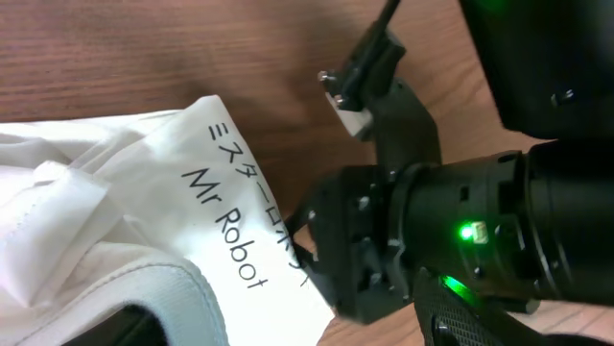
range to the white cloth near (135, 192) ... 0.170m
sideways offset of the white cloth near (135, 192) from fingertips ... 0.095m left
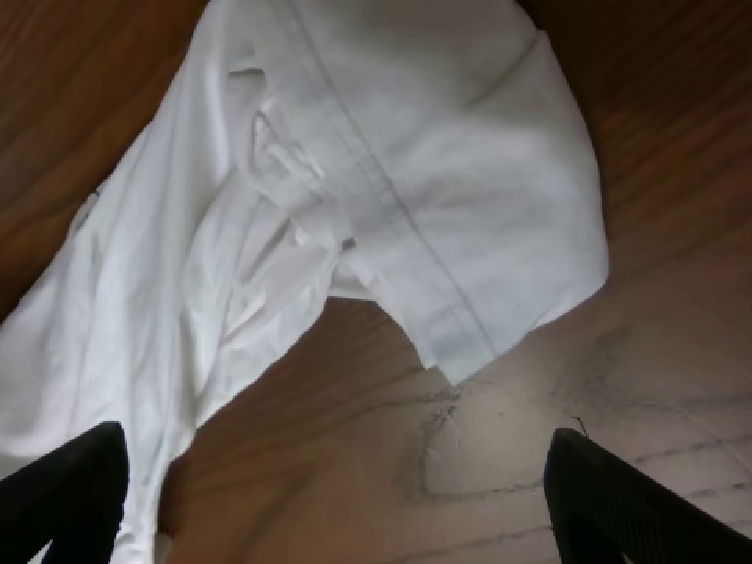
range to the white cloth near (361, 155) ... 0.190m
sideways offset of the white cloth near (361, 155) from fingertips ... 0.008m right
